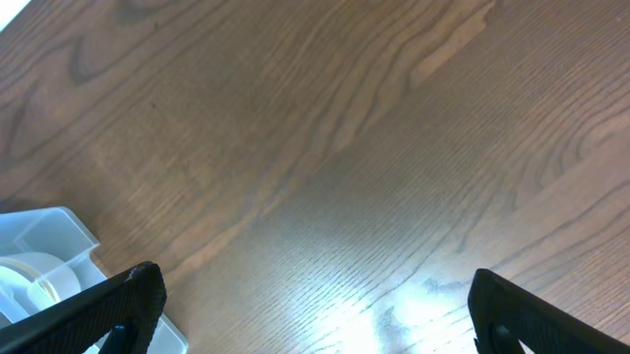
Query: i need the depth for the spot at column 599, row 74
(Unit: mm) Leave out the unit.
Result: 338
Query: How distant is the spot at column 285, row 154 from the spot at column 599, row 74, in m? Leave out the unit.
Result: 0.348
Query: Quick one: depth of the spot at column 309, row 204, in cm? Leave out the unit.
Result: 36.6
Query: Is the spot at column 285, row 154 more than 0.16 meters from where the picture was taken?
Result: yes
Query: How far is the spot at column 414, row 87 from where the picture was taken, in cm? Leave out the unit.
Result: 34.7
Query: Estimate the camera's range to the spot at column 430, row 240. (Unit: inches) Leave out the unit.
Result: 14.4
